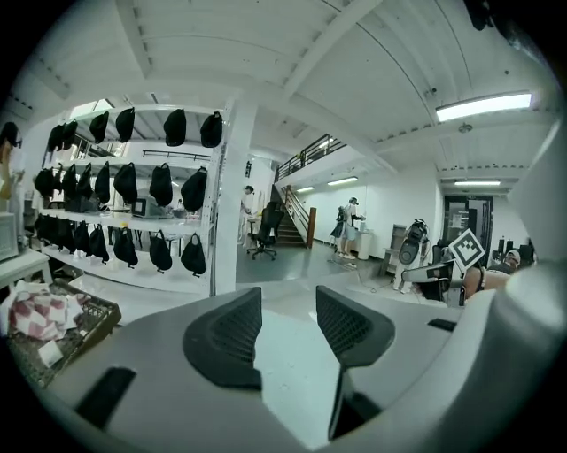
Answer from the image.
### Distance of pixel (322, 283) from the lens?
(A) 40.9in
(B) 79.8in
B

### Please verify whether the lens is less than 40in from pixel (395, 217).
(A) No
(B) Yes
A

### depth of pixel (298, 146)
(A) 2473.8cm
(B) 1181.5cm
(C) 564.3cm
C

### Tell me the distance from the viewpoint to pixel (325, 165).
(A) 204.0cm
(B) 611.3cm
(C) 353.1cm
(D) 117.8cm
C

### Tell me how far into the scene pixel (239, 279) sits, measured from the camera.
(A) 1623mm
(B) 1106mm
A

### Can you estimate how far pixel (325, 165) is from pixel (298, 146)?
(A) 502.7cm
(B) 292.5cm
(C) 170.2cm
B

